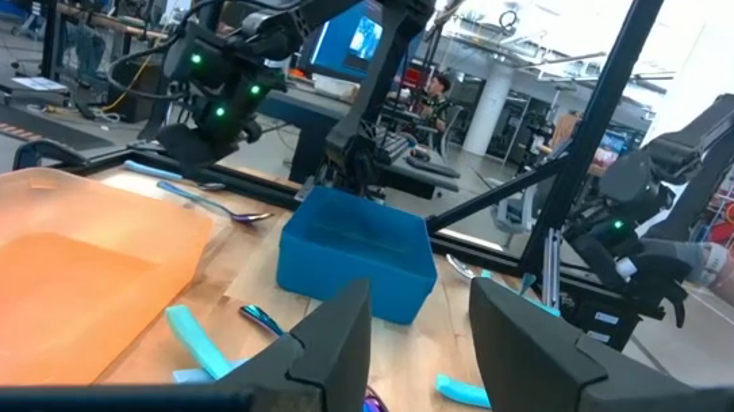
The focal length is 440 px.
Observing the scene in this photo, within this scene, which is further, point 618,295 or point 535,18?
point 535,18

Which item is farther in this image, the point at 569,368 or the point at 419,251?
the point at 419,251

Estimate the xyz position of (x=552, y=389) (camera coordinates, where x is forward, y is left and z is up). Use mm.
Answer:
(64, -28, -28)

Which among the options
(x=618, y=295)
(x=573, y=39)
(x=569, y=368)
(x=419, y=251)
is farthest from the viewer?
(x=573, y=39)

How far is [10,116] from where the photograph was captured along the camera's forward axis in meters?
3.362

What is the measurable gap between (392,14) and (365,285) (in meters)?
0.659

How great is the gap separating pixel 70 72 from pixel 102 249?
4326 mm

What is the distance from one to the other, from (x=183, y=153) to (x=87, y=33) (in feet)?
13.367

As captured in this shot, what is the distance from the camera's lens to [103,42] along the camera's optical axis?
12.768ft

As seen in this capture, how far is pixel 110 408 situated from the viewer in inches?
1.39

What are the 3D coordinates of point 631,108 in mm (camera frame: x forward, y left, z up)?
(4032, -2496, 918)

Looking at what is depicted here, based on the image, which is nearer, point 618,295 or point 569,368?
point 569,368

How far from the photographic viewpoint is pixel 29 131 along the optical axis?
126.57 inches

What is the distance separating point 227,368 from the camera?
1.060 feet

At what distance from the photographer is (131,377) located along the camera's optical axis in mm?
321

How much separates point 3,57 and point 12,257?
477.1cm

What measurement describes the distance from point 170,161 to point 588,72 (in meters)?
4.752

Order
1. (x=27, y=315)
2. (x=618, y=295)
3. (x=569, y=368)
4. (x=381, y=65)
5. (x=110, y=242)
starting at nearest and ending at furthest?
(x=569, y=368) < (x=27, y=315) < (x=110, y=242) < (x=381, y=65) < (x=618, y=295)

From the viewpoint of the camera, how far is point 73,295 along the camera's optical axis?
15.26 inches

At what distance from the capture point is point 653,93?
3.916 metres

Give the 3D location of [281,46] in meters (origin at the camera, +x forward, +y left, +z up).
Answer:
(0.587, 0.112, 0.210)

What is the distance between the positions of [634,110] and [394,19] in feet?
13.806

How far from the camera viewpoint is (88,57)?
3.823 m
